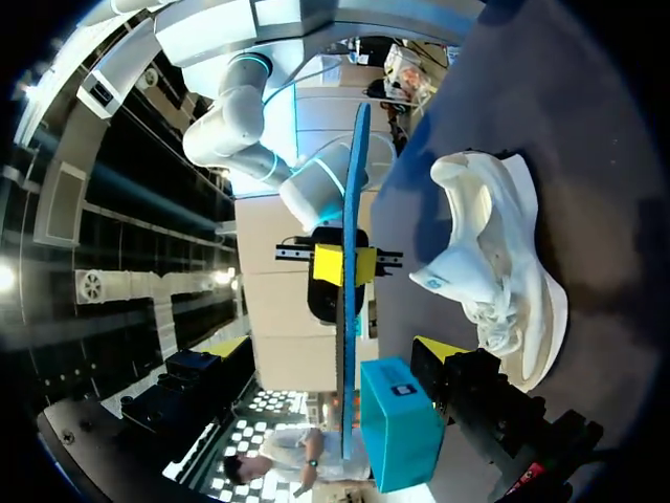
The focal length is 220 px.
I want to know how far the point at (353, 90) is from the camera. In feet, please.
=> 7.4
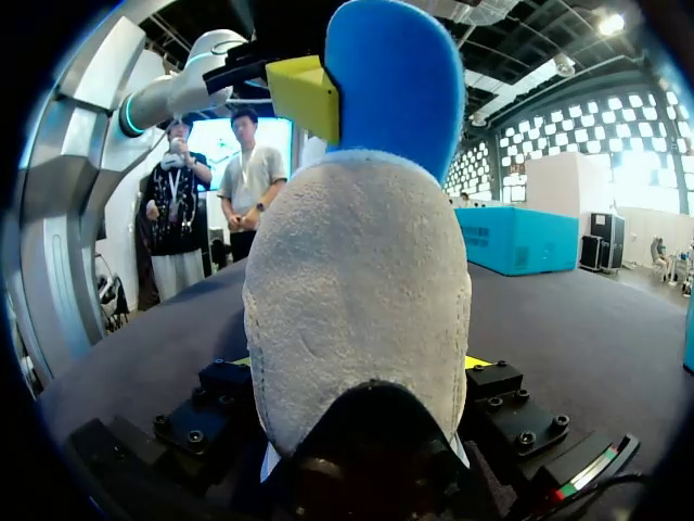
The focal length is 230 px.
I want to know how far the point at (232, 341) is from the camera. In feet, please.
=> 0.6
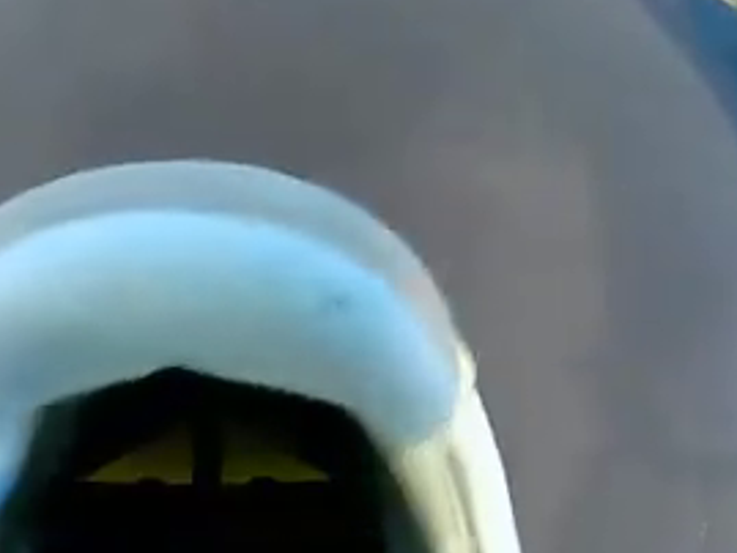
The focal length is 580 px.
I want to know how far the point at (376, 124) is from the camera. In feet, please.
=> 0.6
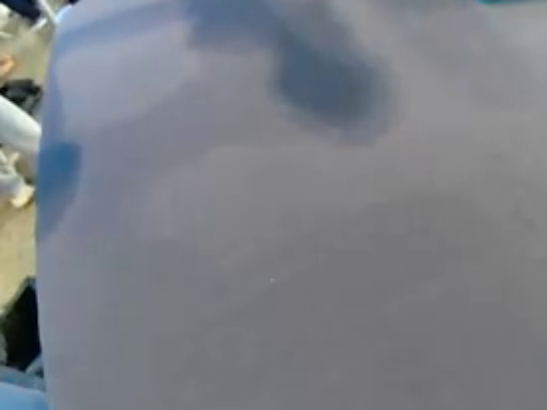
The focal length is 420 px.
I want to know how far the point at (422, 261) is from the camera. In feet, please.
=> 1.0
